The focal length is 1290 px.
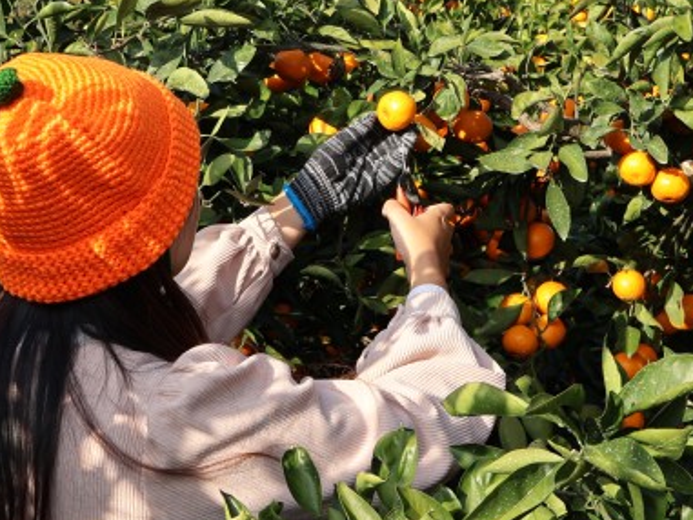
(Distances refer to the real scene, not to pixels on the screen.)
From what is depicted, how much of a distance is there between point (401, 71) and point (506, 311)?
1.43 feet

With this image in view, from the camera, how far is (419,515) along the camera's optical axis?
1.14 metres

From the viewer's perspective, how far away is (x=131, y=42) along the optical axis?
224 centimetres

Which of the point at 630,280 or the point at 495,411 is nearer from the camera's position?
the point at 495,411

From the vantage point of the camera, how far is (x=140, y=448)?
4.63ft

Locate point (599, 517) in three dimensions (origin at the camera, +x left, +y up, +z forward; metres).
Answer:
(-0.23, -0.23, 1.16)

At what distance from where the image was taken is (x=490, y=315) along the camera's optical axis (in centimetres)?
217

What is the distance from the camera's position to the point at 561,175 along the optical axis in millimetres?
2029

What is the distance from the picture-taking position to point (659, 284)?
2239mm

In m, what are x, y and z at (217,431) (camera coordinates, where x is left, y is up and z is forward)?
(0.13, -0.18, 1.37)

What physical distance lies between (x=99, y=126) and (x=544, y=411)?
64 centimetres

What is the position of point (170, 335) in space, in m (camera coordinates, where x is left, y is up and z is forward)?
(0.21, -0.09, 1.56)

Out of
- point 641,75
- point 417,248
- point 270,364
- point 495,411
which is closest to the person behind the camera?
point 495,411

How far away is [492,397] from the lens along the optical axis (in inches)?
43.0

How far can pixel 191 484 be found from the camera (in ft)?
4.66

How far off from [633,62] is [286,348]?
2.64ft

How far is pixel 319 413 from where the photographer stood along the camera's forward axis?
54.5 inches

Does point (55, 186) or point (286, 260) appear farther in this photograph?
point (286, 260)

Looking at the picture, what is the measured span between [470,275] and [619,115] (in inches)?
14.1

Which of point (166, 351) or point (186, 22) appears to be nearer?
point (166, 351)

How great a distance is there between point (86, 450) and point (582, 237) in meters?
1.10

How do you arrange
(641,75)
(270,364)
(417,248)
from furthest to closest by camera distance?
(641,75)
(417,248)
(270,364)

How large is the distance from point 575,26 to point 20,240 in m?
1.42
